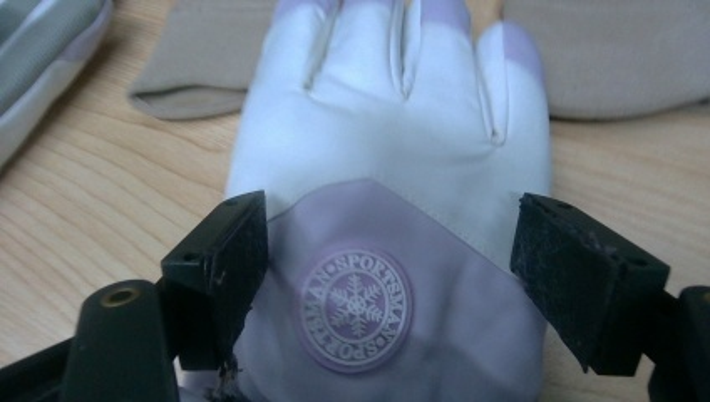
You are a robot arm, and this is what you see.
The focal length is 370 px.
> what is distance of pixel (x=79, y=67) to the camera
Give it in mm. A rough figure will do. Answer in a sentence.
The camera is 169 millimetres from pixel (x=79, y=67).
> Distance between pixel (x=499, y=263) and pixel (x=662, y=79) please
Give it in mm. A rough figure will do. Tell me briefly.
roughly 111 millimetres
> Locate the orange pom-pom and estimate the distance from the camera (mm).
This photo doesn't show any orange pom-pom.
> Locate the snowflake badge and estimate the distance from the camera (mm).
(x=355, y=307), 79 millimetres
